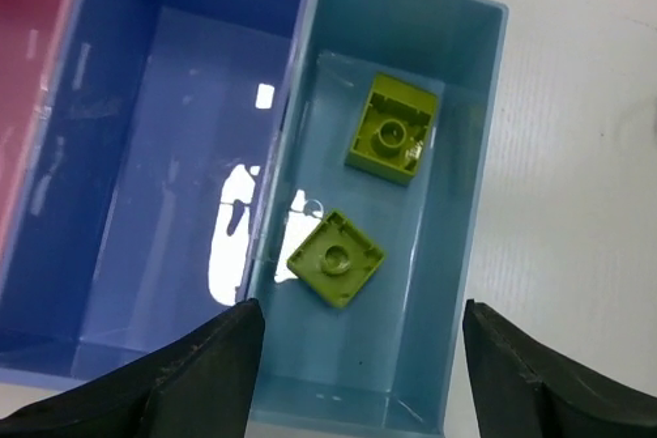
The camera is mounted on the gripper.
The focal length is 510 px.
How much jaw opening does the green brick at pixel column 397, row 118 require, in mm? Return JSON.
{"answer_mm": 32}

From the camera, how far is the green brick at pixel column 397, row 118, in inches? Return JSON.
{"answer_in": 9.3}

